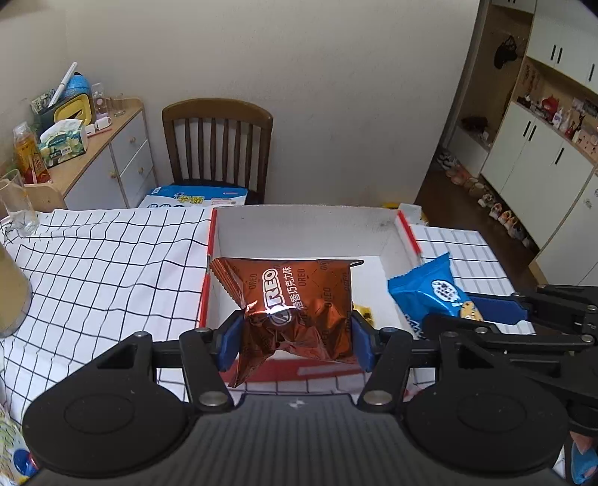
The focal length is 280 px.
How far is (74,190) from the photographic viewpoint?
52.6 centimetres

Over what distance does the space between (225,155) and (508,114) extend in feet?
7.507

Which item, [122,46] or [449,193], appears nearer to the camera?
[122,46]

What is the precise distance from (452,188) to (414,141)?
4.528 ft

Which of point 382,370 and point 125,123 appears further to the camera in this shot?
point 125,123

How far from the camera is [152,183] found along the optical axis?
3.537 ft

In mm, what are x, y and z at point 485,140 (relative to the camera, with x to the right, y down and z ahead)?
(1789, -1024, 2052)

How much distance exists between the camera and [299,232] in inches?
16.57

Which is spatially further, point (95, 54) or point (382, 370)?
point (95, 54)

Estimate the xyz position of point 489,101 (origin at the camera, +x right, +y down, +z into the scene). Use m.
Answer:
(2.041, -1.556, 2.122)

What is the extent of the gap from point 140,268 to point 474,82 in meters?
3.127

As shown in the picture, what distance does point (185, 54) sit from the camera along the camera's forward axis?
765mm

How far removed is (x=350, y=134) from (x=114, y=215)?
938 mm

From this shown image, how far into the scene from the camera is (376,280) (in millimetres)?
448

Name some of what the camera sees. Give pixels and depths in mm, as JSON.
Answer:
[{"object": "white cardboard box", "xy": [299, 228], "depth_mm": 414}, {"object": "copper-brown Oreo packet", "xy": [299, 310], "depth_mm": 127}, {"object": "grid-patterned tablecloth", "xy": [104, 261], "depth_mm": 407}, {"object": "blue cookie packet", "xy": [426, 292], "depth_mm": 160}, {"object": "wooden chair", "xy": [218, 108], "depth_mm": 907}]

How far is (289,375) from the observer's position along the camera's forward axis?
297 mm

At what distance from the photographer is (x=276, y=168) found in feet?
3.868

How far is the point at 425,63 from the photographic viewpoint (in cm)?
83.5
